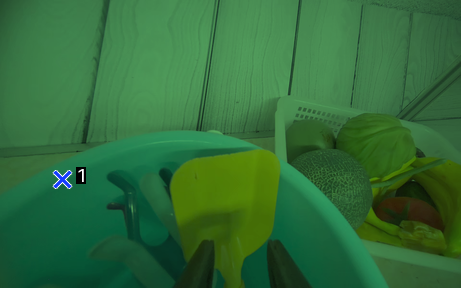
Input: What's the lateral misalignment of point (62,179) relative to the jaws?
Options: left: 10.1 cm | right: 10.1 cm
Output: left: 10.1 cm
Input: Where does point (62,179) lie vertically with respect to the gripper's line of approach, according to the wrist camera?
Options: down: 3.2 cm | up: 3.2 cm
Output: up: 3.2 cm
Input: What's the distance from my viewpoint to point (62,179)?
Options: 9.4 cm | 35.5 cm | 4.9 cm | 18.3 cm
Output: 9.4 cm
